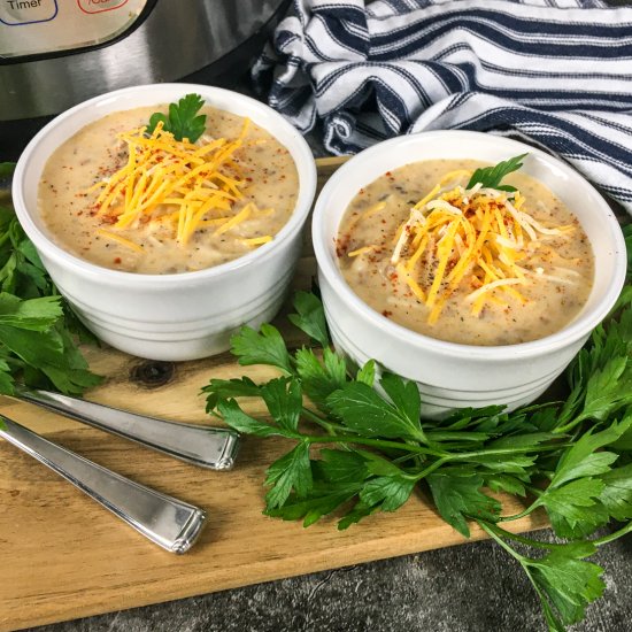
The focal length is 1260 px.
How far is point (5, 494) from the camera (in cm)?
45.1
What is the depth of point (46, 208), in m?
0.488
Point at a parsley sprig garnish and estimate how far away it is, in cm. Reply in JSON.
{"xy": [496, 174], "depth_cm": 48.3}
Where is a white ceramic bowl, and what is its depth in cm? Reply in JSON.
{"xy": [180, 295], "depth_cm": 45.5}
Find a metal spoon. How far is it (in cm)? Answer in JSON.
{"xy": [145, 430], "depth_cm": 46.3}
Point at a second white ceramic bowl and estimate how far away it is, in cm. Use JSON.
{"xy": [451, 359], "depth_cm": 43.1}
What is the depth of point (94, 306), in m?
0.469
